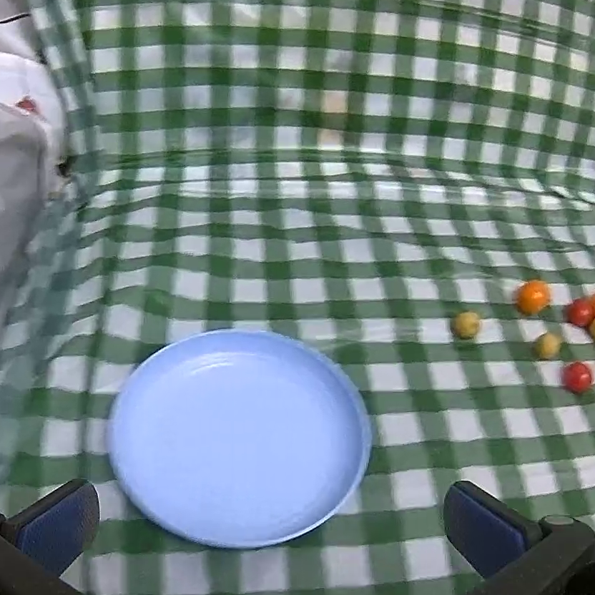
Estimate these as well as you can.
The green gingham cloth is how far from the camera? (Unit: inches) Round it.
Roughly 26 inches from the viewpoint.
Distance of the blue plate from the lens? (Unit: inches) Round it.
Approximately 16 inches.
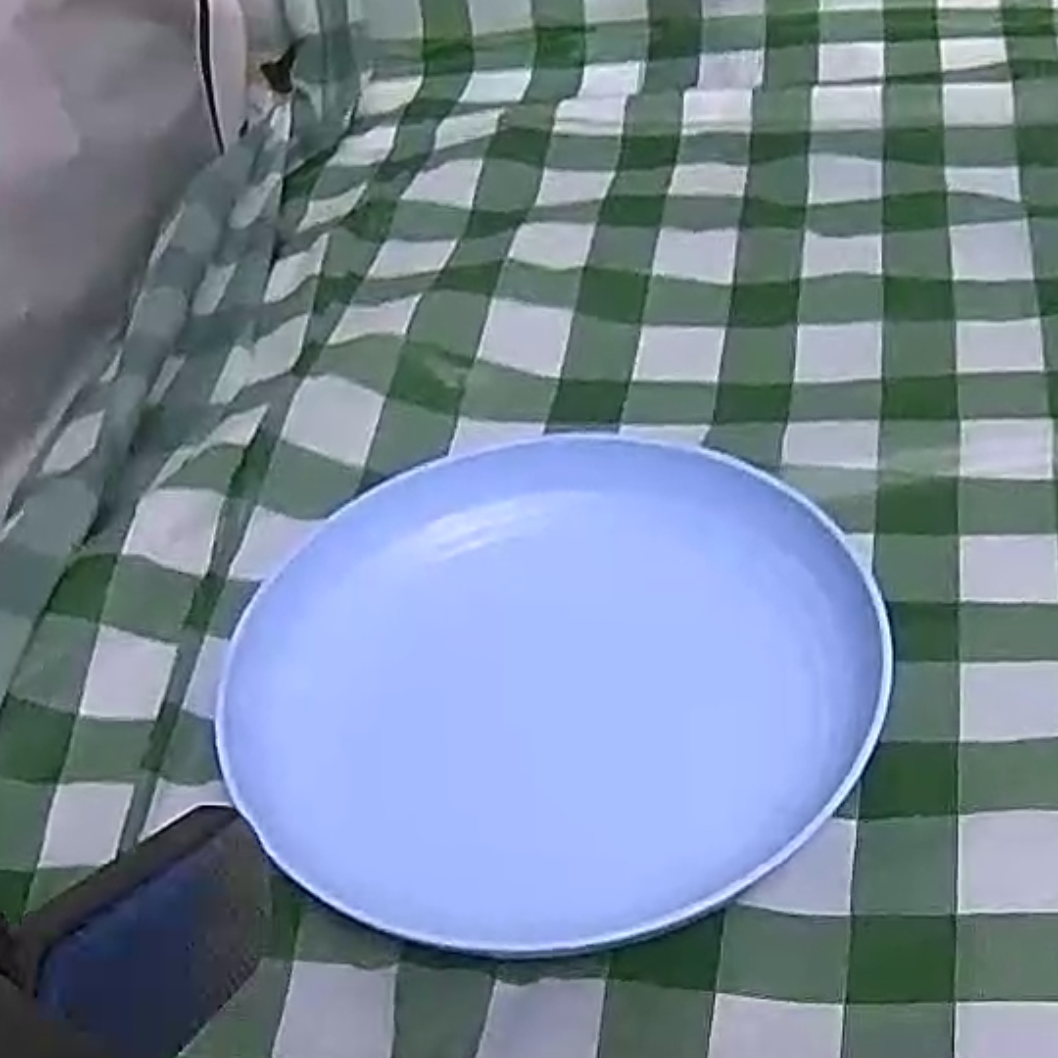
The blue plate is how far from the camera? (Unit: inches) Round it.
Roughly 17 inches from the viewpoint.
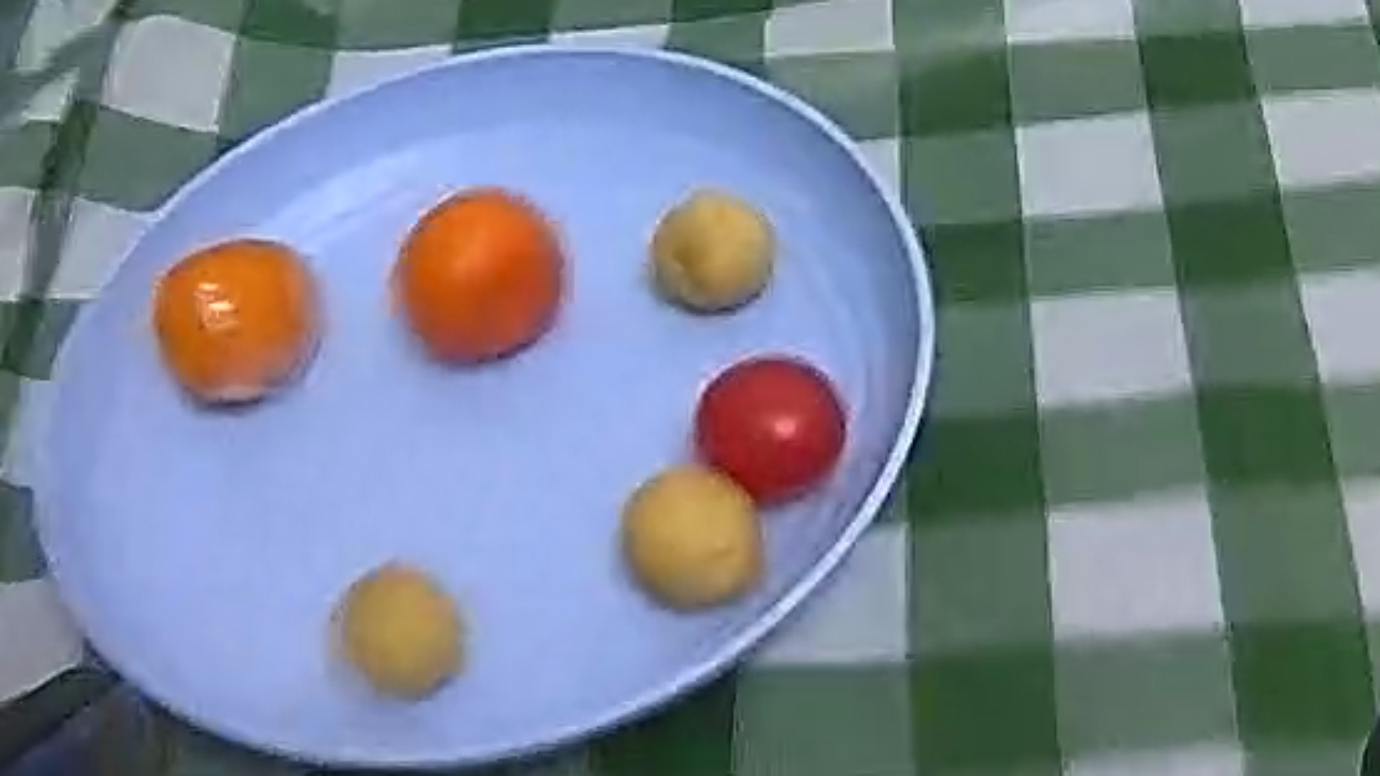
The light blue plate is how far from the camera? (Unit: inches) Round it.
Roughly 15 inches from the viewpoint.
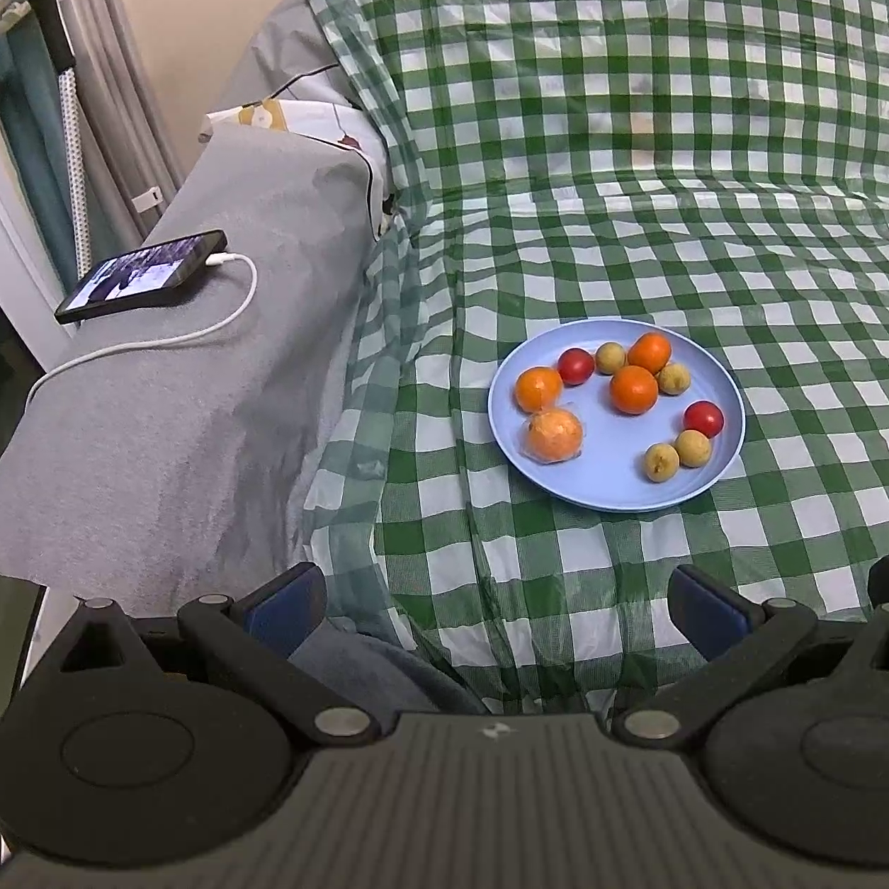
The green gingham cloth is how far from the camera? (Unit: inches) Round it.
Roughly 25 inches from the viewpoint.
